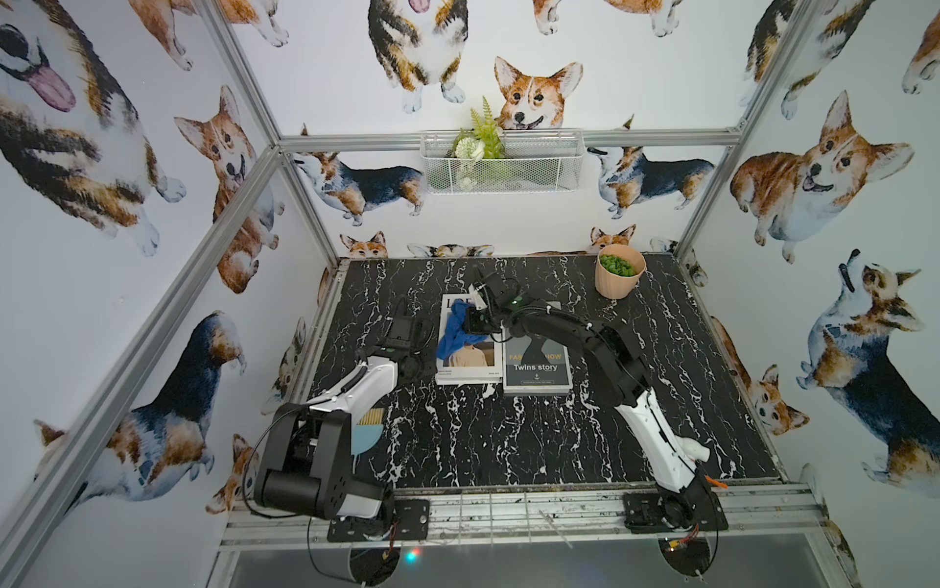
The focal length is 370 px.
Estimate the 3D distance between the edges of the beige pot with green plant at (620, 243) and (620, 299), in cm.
17.0
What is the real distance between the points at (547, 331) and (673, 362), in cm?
49.1
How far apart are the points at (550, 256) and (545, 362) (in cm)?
44.4
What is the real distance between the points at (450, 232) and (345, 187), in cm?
34.0
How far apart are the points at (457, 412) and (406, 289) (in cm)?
44.0
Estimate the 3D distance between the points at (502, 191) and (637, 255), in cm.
45.7
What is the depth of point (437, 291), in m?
1.150
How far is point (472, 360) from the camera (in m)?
0.950
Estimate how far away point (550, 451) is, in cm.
84.3
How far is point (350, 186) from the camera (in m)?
1.065
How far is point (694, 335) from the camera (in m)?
1.040
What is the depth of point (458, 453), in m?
0.841
